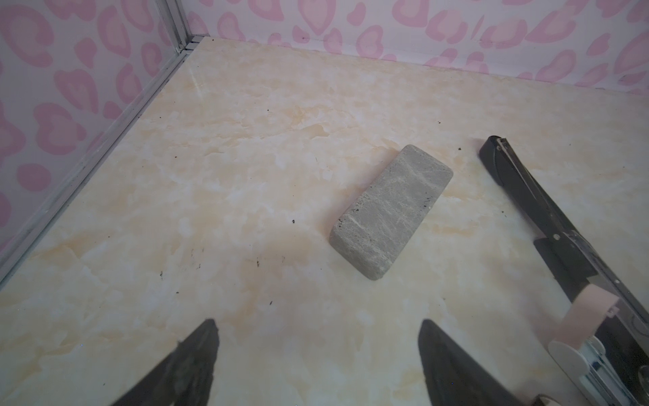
Which side of the small pink-and-white stapler at (576, 352) is the inner side, facing the grey speckled block at (391, 211), in the image, right or left?
left

If a cursor moved straight across the picture from left to right, would it pass the grey speckled block at (391, 211) before the small pink-and-white stapler at (576, 352)?
yes

If the photo is trimmed a little at a time from the bottom, which of the grey speckled block at (391, 211) or the small pink-and-white stapler at (576, 352) gets cut off first?
the small pink-and-white stapler

Zoomed in at the top of this image and scrolling down, which of the black stapler at (526, 197) or the small pink-and-white stapler at (576, 352) comes into view first?
the black stapler

As seen from the camera, a string stretched from the black stapler at (526, 197) to the gripper would run in which direction, right or left?
left

If the gripper moved right, as seen from its wrist camera, would that carry it toward the black stapler at (526, 197)?
yes

